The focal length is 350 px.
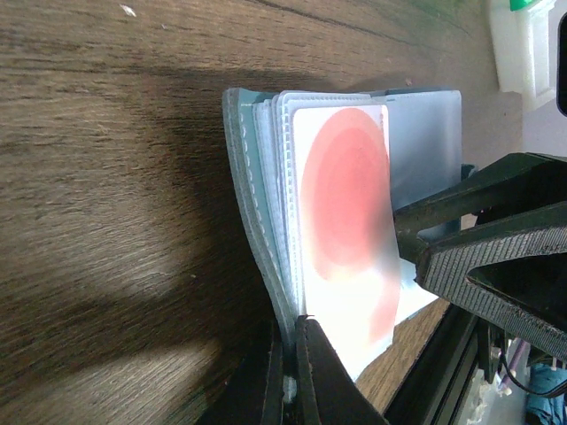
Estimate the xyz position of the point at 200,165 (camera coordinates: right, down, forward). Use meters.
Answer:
(-0.021, -0.012, 0.085)

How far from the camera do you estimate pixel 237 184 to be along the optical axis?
81 millimetres

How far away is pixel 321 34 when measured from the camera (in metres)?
0.122

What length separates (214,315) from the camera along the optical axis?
0.089 m

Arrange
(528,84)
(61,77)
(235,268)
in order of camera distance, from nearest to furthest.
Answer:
(61,77) → (235,268) → (528,84)

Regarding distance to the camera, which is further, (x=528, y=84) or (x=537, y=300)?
(x=528, y=84)

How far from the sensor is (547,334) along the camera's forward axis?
0.117 meters

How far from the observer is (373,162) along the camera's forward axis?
0.378 feet

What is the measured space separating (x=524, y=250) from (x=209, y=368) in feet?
0.327

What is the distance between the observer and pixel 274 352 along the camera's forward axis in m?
0.073

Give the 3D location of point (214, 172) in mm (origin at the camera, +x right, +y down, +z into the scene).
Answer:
(-18, -11, 88)

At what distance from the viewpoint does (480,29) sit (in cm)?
30.7

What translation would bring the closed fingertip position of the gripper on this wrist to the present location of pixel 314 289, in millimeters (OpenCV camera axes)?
(7, -14, 1)

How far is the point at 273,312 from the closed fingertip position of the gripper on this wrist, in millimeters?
13

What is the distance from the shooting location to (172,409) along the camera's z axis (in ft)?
0.264

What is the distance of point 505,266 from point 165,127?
14.2 centimetres

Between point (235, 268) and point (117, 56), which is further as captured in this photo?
point (235, 268)

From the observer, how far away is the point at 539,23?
11.59 inches

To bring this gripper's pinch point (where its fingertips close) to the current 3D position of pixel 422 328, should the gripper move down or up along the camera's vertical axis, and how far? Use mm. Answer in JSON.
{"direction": "down", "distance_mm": 34}

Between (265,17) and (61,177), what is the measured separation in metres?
0.072

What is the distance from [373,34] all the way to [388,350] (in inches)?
5.90

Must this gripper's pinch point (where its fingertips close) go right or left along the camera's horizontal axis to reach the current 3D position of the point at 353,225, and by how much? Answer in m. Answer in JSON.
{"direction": "right", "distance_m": 0.020}

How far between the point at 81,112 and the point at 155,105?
0.051ft

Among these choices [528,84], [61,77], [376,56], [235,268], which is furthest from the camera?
[528,84]

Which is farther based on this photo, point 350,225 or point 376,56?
point 376,56

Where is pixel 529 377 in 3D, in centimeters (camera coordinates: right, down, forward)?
(47.5, 31.8, 67.2)
